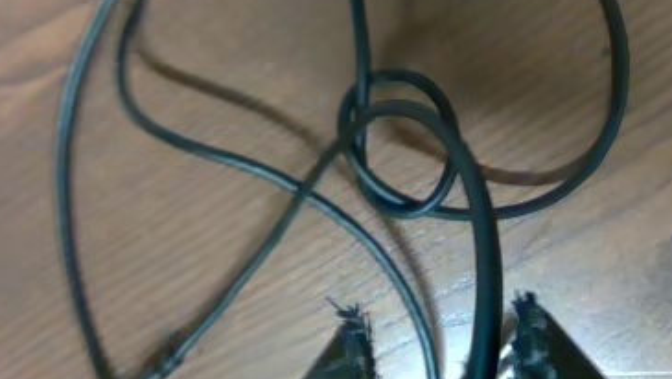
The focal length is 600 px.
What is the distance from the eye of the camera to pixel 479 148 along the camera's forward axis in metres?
0.219

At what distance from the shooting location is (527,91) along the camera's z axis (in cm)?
21.3

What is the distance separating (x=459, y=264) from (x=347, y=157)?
0.059 m

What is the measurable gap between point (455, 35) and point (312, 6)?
2.30 inches

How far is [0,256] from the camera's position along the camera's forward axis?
279mm

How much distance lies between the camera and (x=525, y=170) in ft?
0.704

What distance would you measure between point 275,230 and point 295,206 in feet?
0.041

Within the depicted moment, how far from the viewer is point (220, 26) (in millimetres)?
248

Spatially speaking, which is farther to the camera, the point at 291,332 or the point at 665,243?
the point at 291,332

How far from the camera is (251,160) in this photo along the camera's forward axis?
0.245 meters

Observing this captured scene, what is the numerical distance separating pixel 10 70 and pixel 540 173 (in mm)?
227

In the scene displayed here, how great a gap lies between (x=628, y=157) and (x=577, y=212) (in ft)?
0.090

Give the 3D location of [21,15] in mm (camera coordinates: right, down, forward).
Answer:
(-133, -75, 274)

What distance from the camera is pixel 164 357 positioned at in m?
0.259

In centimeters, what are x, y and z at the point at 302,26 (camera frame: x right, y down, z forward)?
(-1.2, -6.4, 23.8)

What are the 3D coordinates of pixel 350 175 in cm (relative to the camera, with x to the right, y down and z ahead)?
(0.6, -0.5, 23.4)

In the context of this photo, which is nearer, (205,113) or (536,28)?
(536,28)

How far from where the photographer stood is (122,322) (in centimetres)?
26.4

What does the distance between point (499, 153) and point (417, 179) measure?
0.033 meters

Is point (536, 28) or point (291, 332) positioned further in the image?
point (291, 332)

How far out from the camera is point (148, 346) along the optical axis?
26.1 cm
